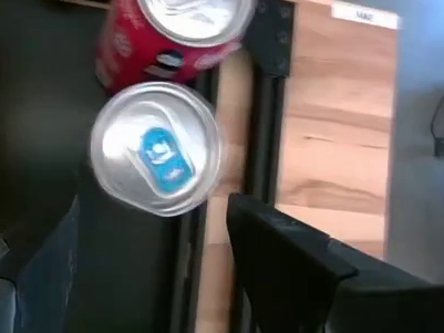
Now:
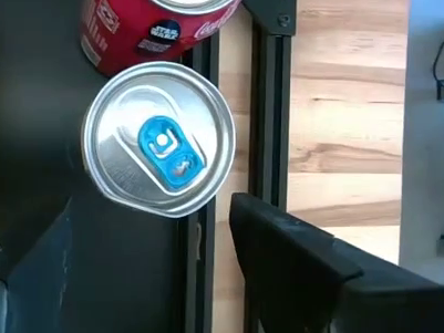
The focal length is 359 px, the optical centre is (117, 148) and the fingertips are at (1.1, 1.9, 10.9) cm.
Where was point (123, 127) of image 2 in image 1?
[125, 135]
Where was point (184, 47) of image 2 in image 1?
[186, 75]
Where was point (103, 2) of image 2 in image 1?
[118, 31]
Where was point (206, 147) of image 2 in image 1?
[196, 158]
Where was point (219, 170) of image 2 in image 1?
[206, 180]
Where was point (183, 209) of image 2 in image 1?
[173, 210]
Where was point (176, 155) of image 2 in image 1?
[169, 162]
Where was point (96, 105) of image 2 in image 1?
[104, 115]
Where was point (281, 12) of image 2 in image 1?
[278, 55]
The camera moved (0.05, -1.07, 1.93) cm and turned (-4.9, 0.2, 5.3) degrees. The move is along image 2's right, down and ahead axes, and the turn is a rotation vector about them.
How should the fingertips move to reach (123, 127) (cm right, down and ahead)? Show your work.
Match in image 1: (125, 135)
Lens distortion: small
With the camera's turn undone = (125, 135) rotated by (4.9, -0.2, -5.3) degrees = (121, 103)
Disparity in y = 103 - 127 = -24 px
Pixels from centre = 103 - 148 = -45 px
Depth = (focal length * move down - pixels from centre * move ahead) / disparity = (359 * (-1.07) - (-45) * 1.93) / (-24) = (-384.13 - (-86.85)) / (-24) = -297.28 / (-24) = 12.4 cm
Right of the camera = (x - centre x) * depth / focal length = (123 - 117) * 12.4 / 359 = 0.2 cm
Down from the camera = (y - centre y) * depth / focal length = (127 - 148) * 12.4 / 359 = -0.7 cm
Offset = (right, down, depth) - fingertips = (0.2, -0.7, 12.4) - (1.1, 1.9, 10.9) = (-0.9, -2.6, 1.5) cm
Between the fingers? no
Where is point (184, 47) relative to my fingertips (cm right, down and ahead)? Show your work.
Match in image 1: (186, 75)
Lens distortion: small
With the camera's turn undone = (186, 75) rotated by (4.9, -0.2, -5.3) degrees = (178, 36)
Disparity in y = 36 - 47 = -11 px
Pixels from centre = 36 - 148 = -112 px
Depth = (focal length * move down - pixels from centre * move ahead) / disparity = (359 * (-1.07) - (-112) * 1.93) / (-11) = (-384.13 - (-216.16)) / (-11) = -167.97 / (-11) = 15.3 cm
Right of the camera = (x - centre x) * depth / focal length = (184 - 117) * 15.3 / 359 = 2.9 cm
Down from the camera = (y - centre y) * depth / focal length = (47 - 148) * 15.3 / 359 = -4.3 cm
Offset = (right, down, depth) - fingertips = (2.9, -4.3, 15.3) - (1.1, 1.9, 10.9) = (1.8, -6.2, 4.4) cm
Between the fingers? no
